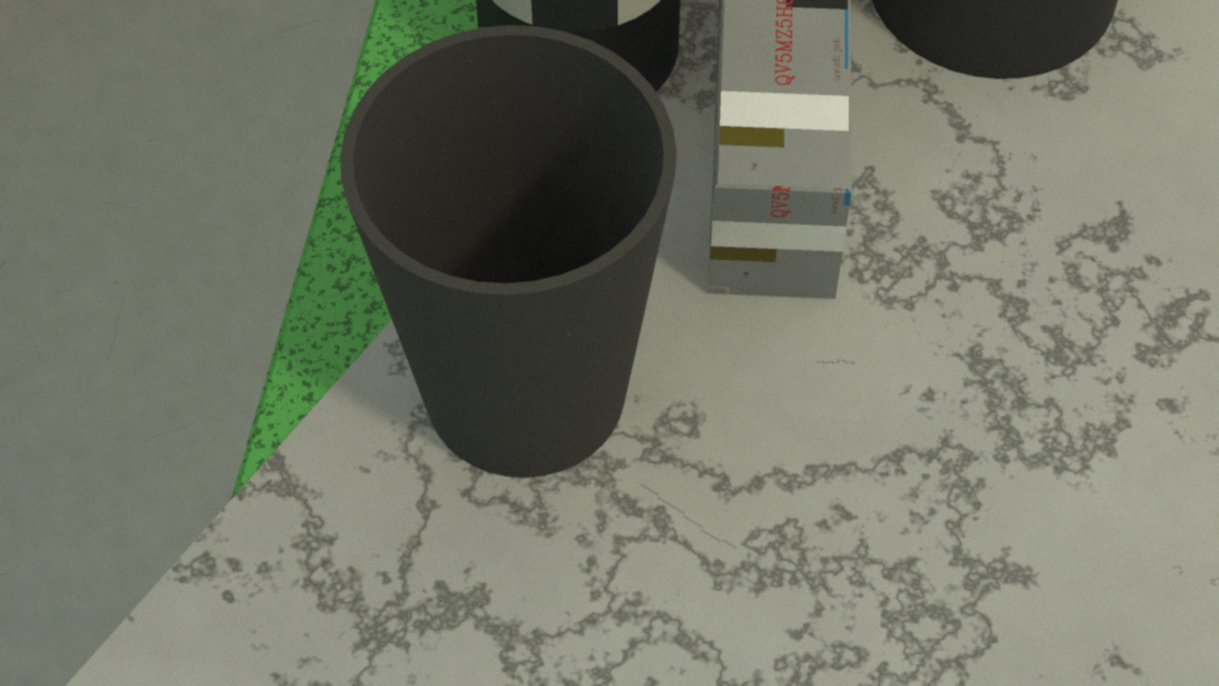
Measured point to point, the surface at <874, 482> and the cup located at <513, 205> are 119 millimeters apart.
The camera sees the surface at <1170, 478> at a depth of 572 millimeters.
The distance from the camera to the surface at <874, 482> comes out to 572 millimeters.
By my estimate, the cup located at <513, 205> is 565 millimeters from the camera.
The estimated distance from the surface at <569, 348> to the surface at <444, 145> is 67 millimeters.
